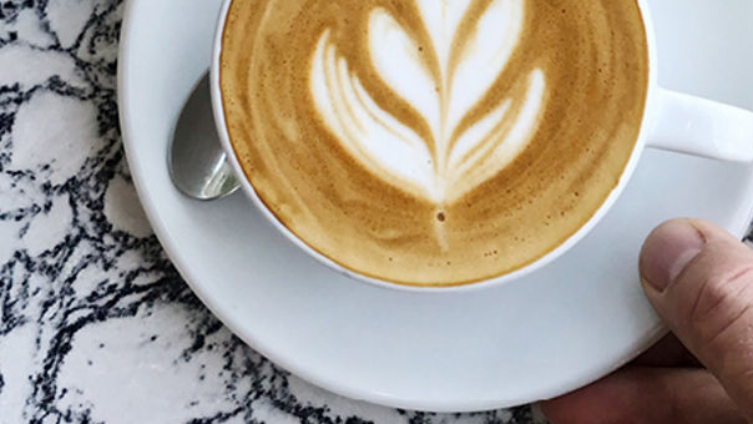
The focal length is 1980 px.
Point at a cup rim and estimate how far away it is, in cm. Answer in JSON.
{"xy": [627, 161], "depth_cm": 42.9}
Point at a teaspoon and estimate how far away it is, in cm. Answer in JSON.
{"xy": [196, 111], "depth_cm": 45.2}
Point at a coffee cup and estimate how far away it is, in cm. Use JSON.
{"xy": [446, 72], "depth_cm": 43.8}
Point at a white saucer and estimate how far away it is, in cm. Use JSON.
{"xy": [592, 272], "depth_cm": 45.5}
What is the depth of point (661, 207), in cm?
45.6
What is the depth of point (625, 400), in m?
0.48
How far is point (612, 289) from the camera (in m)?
0.45
